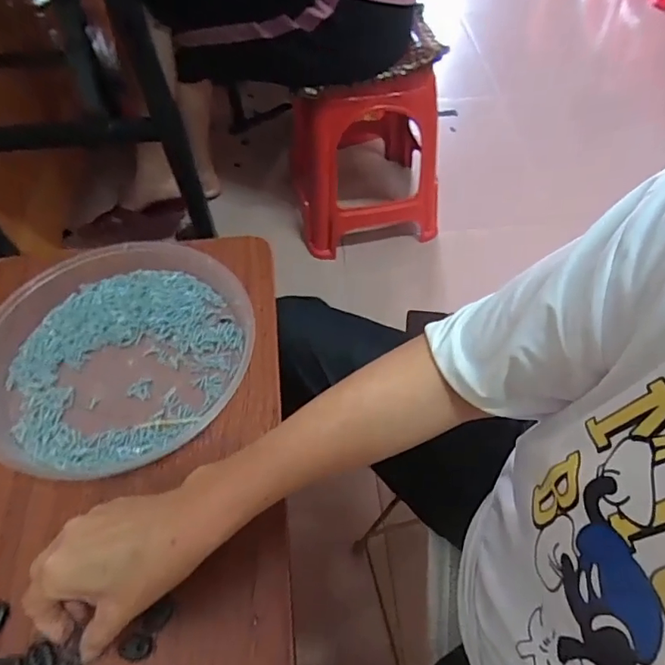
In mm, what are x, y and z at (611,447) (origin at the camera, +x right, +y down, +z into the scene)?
(147, 60, 251)

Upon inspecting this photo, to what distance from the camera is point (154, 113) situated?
75.5 cm

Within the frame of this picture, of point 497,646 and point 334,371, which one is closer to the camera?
point 497,646

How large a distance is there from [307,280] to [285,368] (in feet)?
2.636

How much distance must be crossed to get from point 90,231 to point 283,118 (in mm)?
687

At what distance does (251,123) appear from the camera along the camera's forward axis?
1628mm

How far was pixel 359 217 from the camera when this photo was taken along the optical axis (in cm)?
117.1

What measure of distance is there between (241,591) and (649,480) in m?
0.287

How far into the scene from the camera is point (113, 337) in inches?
19.81

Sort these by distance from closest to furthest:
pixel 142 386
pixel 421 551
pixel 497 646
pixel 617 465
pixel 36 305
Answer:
1. pixel 617 465
2. pixel 497 646
3. pixel 142 386
4. pixel 36 305
5. pixel 421 551

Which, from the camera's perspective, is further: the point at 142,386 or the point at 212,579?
the point at 142,386

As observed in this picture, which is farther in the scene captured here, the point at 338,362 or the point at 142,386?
the point at 338,362

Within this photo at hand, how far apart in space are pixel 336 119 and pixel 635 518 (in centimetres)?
92.6

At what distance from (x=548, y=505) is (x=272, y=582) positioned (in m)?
0.202

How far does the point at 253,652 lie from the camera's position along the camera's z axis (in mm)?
360

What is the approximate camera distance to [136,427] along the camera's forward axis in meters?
0.452

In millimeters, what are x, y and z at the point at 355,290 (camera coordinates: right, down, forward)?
(66, -111, 1296)

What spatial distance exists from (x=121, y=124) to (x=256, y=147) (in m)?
0.793

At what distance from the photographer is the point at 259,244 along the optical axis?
22.67 inches

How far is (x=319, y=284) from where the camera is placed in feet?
4.236

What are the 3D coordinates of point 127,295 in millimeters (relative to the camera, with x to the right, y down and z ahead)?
(-200, -38, 526)

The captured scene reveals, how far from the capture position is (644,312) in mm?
230

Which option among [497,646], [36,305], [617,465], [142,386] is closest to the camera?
[617,465]
